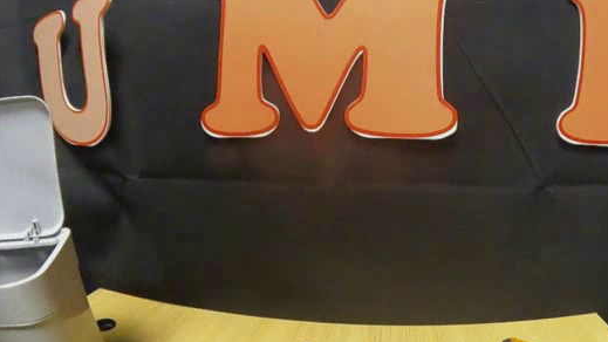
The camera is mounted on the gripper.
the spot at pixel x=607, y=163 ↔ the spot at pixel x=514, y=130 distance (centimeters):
16
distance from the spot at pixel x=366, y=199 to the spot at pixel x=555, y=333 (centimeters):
42
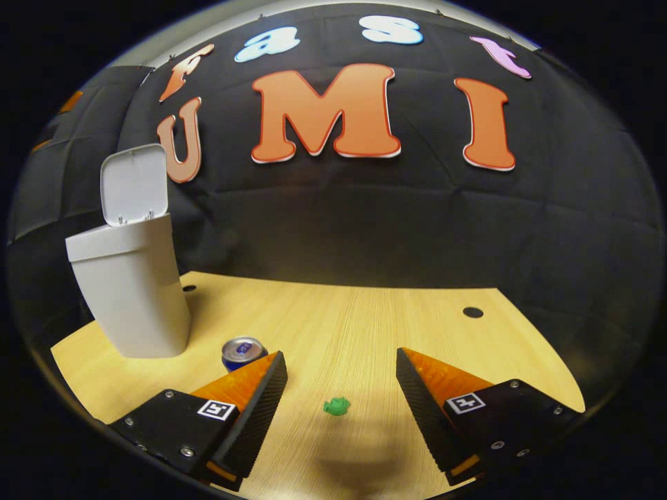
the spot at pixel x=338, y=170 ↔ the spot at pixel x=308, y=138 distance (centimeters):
11
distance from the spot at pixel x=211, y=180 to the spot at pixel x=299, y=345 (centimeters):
54
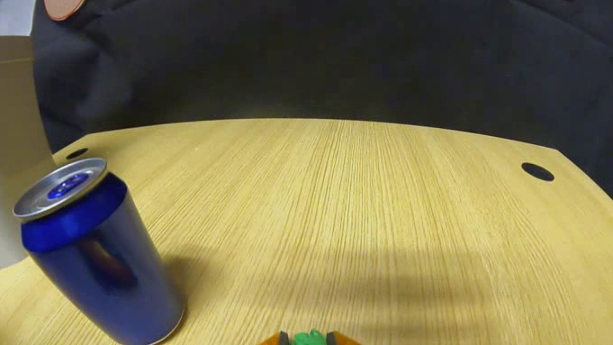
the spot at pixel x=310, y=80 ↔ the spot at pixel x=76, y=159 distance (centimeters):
45
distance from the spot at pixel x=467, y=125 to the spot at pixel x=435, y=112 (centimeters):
6
